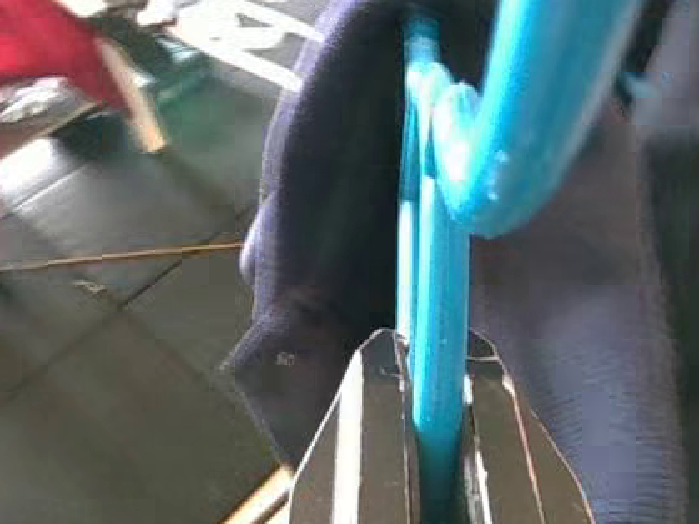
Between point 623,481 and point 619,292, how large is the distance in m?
0.030

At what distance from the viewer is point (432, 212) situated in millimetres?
70

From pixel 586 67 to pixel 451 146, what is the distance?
0.018 meters

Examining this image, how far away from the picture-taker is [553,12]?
3.9 cm

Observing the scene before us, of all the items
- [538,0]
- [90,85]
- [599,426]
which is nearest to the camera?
[538,0]

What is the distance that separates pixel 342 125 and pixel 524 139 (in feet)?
0.250

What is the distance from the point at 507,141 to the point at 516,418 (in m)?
0.040

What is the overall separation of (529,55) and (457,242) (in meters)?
0.032

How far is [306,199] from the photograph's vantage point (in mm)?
123

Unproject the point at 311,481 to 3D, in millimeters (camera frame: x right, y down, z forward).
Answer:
(-4, 22, 70)

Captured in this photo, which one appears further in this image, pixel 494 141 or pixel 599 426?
pixel 599 426

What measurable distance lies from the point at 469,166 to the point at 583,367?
7.0cm

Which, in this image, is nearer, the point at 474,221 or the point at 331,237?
the point at 474,221

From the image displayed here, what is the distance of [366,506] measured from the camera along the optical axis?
0.212 ft

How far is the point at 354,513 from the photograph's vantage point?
0.064m

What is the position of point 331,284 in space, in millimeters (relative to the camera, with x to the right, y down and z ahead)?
(-3, 4, 129)

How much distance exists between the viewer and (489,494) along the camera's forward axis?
2.62 inches

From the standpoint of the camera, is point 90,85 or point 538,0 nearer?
point 538,0

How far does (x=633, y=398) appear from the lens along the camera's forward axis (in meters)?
0.102

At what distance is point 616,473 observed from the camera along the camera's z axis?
9.8 centimetres

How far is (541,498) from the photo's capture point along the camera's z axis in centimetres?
6.7

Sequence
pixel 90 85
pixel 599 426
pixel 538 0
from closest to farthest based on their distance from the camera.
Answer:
pixel 538 0 → pixel 599 426 → pixel 90 85

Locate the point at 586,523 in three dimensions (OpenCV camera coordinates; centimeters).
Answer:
(2.3, 2.5, 6.6)
